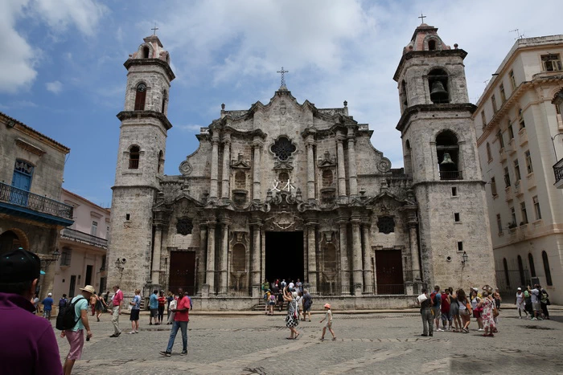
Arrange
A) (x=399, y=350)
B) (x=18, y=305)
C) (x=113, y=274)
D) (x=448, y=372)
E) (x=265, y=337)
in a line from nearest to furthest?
(x=18, y=305), (x=448, y=372), (x=399, y=350), (x=265, y=337), (x=113, y=274)

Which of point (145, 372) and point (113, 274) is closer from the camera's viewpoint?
point (145, 372)

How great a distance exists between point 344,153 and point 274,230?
24.2 ft

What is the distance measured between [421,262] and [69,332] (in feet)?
73.0

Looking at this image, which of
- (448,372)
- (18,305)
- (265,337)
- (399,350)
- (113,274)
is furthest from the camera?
(113,274)

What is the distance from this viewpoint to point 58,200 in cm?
2248

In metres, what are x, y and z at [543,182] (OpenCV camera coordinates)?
(16.43, -0.30, 25.52)

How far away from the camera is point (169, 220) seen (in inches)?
1077

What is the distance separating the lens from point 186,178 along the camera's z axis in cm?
2878

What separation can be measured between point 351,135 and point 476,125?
16.2 meters

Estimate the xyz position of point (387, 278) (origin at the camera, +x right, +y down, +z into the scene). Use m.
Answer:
(6.85, 5.88, 26.33)

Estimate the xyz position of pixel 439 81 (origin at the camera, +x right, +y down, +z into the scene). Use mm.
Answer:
(11082, -7444, 28516)

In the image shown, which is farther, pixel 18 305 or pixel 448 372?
pixel 448 372

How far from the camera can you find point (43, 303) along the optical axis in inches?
750

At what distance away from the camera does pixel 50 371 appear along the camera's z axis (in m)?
2.22

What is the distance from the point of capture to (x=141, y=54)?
1162 inches

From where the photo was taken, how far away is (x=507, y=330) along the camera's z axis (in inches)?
572

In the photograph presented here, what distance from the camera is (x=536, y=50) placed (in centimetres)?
2789

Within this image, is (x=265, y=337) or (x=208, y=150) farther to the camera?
(x=208, y=150)

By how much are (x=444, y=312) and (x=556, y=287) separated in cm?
1348

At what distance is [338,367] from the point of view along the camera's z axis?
27.7 ft

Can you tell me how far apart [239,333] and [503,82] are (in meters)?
28.4

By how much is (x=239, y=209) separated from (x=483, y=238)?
51.2 feet
